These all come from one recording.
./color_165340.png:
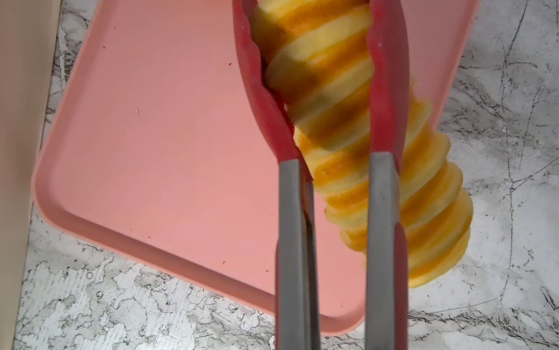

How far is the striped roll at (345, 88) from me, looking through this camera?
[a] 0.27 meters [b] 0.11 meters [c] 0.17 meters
[b]
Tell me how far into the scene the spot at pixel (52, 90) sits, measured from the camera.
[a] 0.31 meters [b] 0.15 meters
[a]
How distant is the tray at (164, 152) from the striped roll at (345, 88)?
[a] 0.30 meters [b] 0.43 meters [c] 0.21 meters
[c]
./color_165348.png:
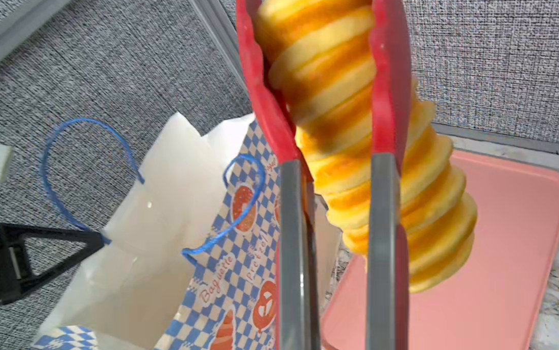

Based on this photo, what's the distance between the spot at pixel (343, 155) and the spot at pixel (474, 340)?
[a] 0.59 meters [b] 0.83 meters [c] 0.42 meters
[c]
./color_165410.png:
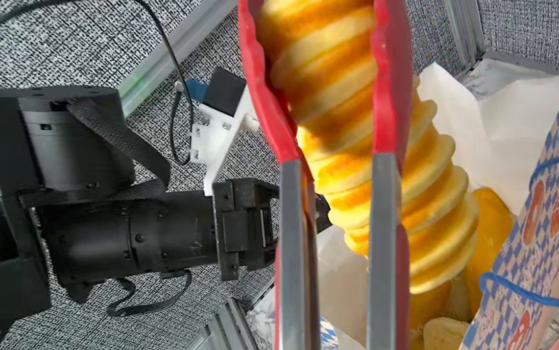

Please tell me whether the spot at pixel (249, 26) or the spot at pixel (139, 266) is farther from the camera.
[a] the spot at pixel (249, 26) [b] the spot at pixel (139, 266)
[b]
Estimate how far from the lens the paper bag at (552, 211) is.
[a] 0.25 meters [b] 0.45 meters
[a]
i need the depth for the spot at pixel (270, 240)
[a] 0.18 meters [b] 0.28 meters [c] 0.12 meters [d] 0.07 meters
[b]
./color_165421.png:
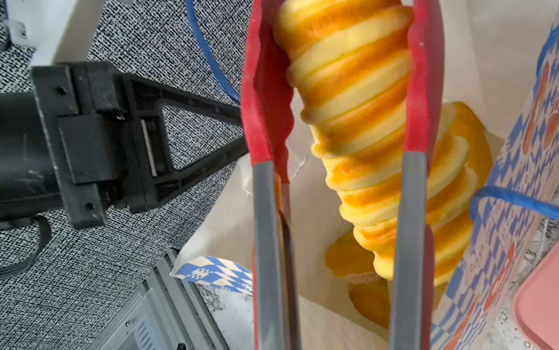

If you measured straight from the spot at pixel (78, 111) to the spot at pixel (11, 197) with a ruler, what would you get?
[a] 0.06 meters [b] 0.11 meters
[a]
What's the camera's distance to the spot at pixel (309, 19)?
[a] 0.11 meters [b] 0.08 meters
[a]
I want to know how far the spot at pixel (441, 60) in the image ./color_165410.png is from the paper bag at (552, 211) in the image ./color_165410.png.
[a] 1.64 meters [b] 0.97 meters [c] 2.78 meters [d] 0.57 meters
[d]
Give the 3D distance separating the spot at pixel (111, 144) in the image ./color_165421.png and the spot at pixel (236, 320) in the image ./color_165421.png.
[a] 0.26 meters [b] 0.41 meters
[b]
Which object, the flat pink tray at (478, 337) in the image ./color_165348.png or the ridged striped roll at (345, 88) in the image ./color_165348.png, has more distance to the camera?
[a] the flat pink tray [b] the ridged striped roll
[a]
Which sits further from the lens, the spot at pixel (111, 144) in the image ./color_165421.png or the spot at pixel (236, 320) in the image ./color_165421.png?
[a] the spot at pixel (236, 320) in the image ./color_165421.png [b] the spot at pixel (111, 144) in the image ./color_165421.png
[a]
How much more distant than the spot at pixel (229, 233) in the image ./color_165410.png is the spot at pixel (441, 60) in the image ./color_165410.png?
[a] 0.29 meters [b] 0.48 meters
[b]
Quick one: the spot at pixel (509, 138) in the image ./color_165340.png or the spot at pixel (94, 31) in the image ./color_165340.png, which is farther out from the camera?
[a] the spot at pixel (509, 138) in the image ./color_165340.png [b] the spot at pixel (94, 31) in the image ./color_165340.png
[b]
